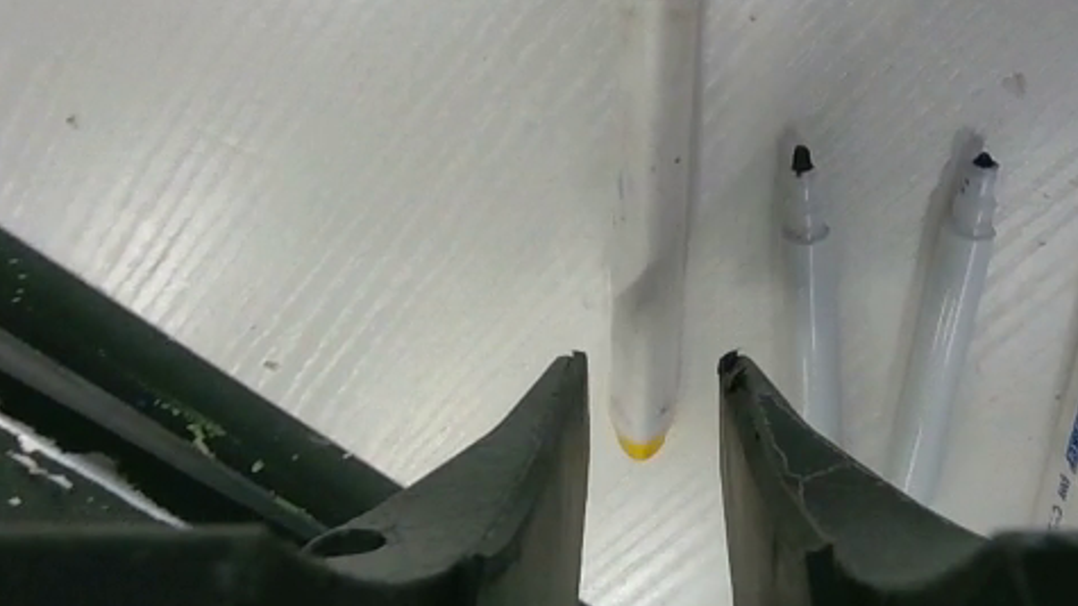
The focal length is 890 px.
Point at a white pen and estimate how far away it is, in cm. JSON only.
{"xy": [954, 280], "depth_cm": 15.8}
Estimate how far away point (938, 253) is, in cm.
15.8
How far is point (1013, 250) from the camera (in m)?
0.158
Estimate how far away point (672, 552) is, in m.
0.203
